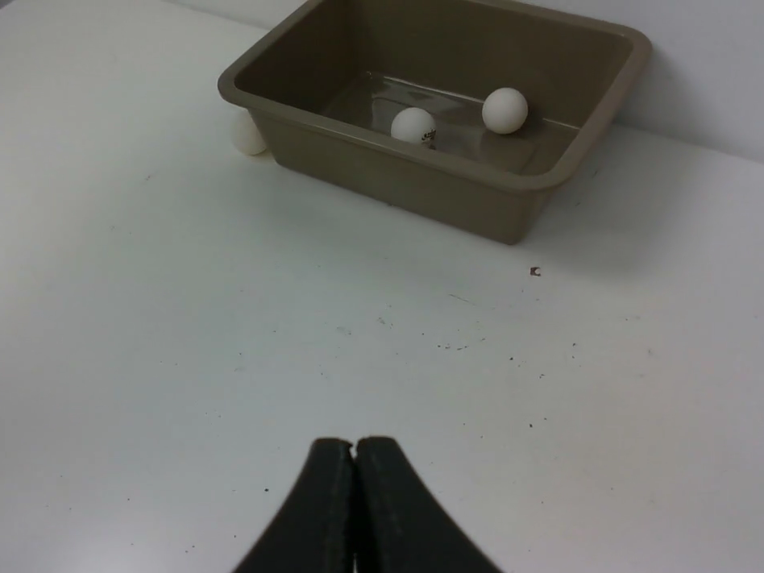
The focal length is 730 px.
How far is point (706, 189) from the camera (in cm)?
61.1
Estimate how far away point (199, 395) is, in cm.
52.0
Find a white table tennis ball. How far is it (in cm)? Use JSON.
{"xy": [505, 107], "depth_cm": 65.3}
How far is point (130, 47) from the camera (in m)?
0.847
